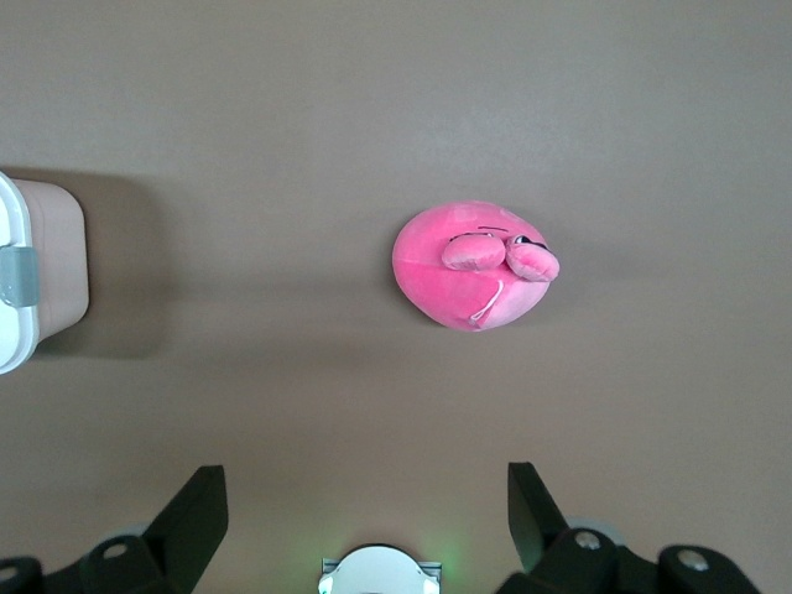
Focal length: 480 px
[request] How far forward along the gripper's pointing direction does the toy at 472,266 sit relative to the gripper's fingertips in millimetres? No need to be exact. Leave out the unit.
[reply] 301
[request] If I wanted my jaws lined up with the toy at 472,266, how far would I slide sideways in millimetres? No need to be exact. Leave out the unit. Count right as positive.
[reply] +83
